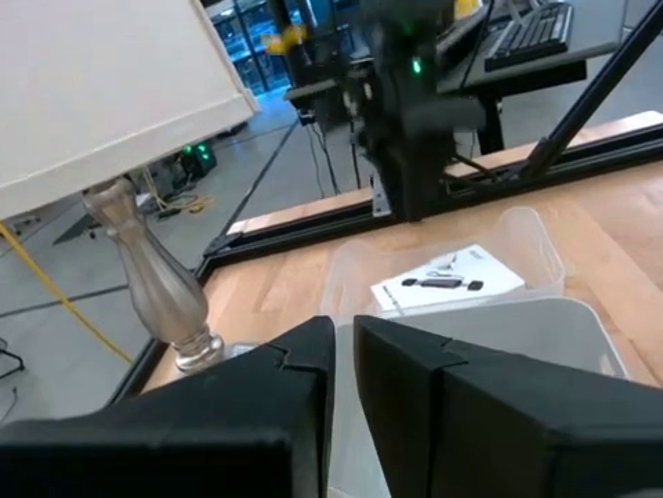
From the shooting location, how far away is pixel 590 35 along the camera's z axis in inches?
39.17

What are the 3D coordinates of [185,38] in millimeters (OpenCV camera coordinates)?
(-86, -124, 258)

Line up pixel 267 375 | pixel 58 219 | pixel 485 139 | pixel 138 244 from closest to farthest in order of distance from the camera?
pixel 267 375
pixel 138 244
pixel 485 139
pixel 58 219

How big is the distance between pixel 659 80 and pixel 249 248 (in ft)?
11.665

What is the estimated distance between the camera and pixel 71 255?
4288 millimetres

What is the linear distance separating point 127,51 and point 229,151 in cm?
568.9

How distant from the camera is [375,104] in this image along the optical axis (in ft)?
1.306

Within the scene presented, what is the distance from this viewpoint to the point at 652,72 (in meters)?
3.343

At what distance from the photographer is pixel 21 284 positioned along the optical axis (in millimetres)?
3944

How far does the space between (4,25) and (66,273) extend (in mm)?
4259

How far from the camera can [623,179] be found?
59.8 centimetres

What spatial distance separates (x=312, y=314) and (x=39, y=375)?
2.643 meters

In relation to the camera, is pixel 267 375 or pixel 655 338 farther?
pixel 655 338

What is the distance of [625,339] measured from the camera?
38.1cm

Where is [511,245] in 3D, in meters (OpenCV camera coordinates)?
(0.180, -0.003, 0.465)

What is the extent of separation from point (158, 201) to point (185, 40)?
476.0cm

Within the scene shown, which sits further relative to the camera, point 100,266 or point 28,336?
point 100,266

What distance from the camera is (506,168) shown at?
683 mm

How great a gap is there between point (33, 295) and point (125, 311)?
136.8 cm

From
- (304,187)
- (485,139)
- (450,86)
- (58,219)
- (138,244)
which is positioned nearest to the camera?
(138,244)

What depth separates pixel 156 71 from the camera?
240 millimetres

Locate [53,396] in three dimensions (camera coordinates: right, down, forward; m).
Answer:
(-1.484, 0.785, 2.247)

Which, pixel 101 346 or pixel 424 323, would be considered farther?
pixel 101 346
